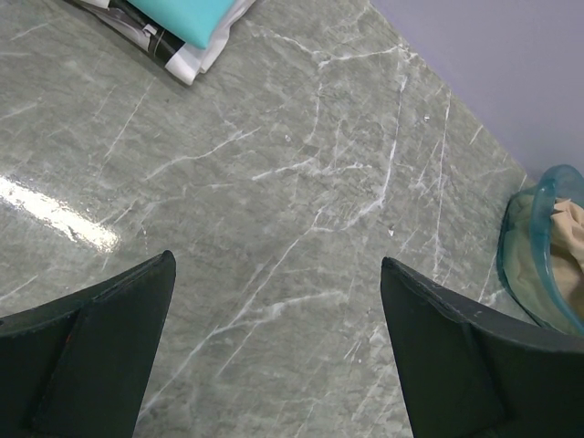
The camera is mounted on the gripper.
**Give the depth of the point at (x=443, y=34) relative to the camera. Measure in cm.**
Roughly 50.5 centimeters from the viewpoint.

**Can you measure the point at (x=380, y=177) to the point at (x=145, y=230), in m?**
Estimated: 0.289 meters.

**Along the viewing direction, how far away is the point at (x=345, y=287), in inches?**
Approximately 15.6 inches.

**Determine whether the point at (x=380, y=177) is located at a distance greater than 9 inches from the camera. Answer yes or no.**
yes

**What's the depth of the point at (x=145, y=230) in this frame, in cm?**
29.6 centimeters.

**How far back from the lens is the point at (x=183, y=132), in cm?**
It's about 32.6 centimeters away.

